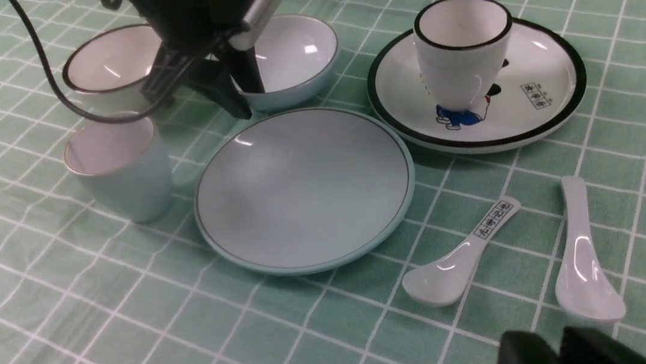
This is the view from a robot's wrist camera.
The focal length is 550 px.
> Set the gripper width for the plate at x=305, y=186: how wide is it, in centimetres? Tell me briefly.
The real-world width of the plate at x=305, y=186 is close to 18.0 centimetres.
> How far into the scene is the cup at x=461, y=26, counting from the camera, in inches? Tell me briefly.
The cup at x=461, y=26 lies at roughly 18.3 inches from the camera.
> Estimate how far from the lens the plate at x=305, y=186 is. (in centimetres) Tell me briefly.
Along the camera's viewing axis, the plate at x=305, y=186 is 46.4 centimetres out.
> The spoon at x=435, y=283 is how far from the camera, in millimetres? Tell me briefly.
The spoon at x=435, y=283 appears at a camera distance of 377 millimetres.
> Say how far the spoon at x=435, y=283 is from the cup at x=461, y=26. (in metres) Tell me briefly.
As the crow flies, the spoon at x=435, y=283 to the cup at x=461, y=26 is 0.229 metres.
